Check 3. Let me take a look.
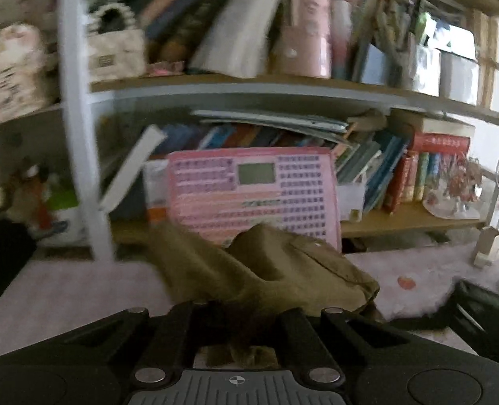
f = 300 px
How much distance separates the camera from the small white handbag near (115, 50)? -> Approximately 404 millimetres.
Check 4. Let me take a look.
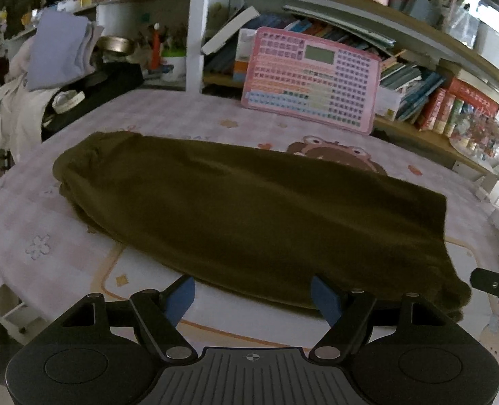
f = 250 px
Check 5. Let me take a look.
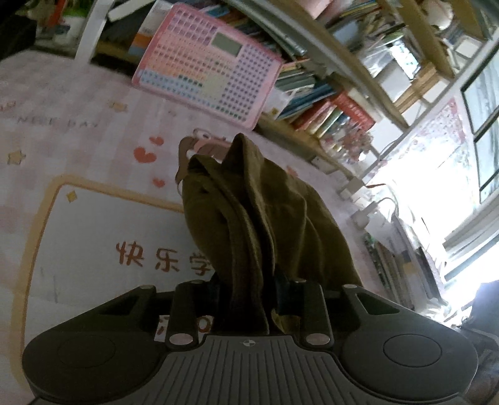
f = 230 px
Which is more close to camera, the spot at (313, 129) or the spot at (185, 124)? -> The spot at (185, 124).
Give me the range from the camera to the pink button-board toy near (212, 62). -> Approximately 422 millimetres.
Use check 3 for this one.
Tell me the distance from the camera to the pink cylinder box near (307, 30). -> Approximately 412 millimetres.
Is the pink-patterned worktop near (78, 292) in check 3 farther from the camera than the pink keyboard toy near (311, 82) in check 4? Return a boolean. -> False
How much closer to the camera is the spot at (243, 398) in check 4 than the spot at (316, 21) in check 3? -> 364 millimetres.
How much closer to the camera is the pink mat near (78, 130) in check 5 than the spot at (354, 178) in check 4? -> 89 millimetres.
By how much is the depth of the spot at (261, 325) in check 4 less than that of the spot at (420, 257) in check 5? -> 237 millimetres.
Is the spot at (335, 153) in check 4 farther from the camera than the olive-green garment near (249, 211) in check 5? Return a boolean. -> True
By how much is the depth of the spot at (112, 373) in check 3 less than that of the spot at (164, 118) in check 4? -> 418 millimetres.
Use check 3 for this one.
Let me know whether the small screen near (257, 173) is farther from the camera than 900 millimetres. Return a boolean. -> False
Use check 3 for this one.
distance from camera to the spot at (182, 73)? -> Approximately 446 millimetres.
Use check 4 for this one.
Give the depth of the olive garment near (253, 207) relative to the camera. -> Approximately 268 millimetres.
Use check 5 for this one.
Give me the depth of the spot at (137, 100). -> Approximately 351 millimetres.
